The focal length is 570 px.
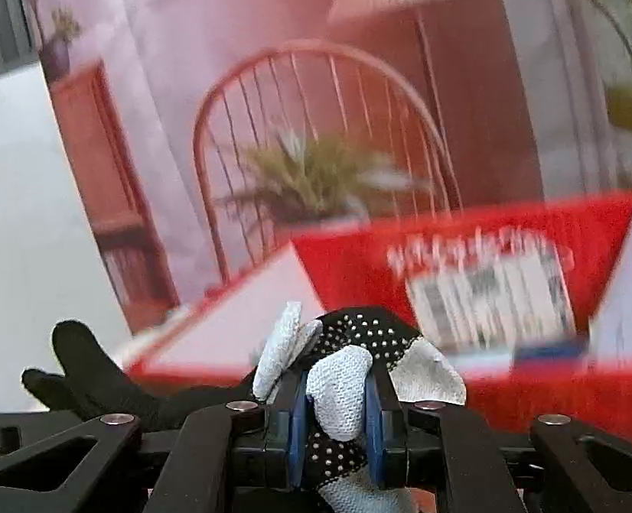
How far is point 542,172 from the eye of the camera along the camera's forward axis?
63.8cm

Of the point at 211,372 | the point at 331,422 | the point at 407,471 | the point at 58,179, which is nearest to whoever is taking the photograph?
the point at 407,471

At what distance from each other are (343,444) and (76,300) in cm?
127.5

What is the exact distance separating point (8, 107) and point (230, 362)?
3.440 ft

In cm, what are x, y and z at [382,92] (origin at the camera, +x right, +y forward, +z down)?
(8.3, 69.6, -20.6)

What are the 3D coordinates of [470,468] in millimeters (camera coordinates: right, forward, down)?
(20, 71, 28)

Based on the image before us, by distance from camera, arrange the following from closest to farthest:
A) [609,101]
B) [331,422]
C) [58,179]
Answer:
[331,422] < [609,101] < [58,179]

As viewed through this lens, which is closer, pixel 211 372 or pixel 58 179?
pixel 211 372

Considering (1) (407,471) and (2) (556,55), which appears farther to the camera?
(2) (556,55)

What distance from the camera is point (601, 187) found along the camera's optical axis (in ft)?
1.994

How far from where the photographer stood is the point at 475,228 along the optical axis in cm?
43.3

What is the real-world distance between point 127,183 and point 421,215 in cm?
54.0

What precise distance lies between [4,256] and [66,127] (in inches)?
14.89

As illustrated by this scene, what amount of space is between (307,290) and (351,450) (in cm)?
39.2

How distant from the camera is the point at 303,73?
73.8 centimetres

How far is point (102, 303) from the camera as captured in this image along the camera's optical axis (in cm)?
128.4

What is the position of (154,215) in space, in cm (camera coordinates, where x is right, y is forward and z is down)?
(-28.6, 98.1, -7.2)

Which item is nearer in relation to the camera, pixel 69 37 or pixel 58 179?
pixel 69 37

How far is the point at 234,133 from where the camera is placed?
0.831 meters

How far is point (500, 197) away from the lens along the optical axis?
67.9cm

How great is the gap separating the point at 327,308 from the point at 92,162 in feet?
2.260

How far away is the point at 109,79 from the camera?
0.915m

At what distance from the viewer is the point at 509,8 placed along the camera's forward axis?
57.7 cm
